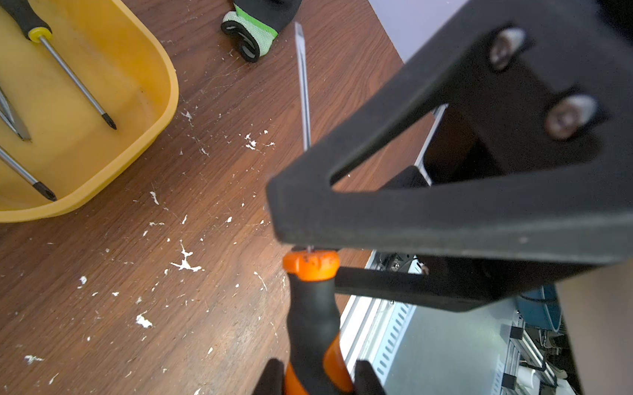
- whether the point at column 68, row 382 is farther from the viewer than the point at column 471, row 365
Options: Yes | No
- No
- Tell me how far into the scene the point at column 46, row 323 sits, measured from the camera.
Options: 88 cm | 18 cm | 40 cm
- 18 cm
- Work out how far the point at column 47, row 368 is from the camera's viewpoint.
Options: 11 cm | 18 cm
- 18 cm
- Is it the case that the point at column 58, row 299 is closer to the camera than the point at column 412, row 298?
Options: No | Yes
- No
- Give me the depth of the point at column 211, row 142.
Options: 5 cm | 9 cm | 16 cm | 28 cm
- 28 cm
